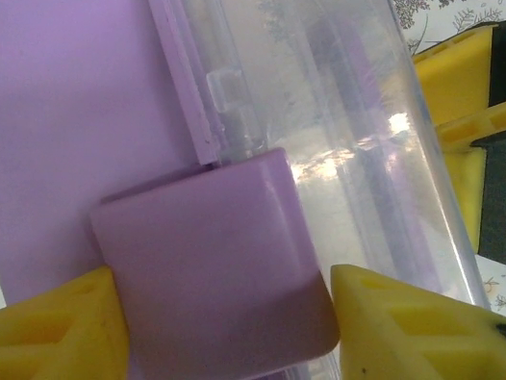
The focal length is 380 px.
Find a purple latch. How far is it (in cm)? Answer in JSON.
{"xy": [204, 246], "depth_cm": 8.6}
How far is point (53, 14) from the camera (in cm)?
9.7
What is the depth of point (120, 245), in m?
0.086
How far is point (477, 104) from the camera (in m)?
0.196
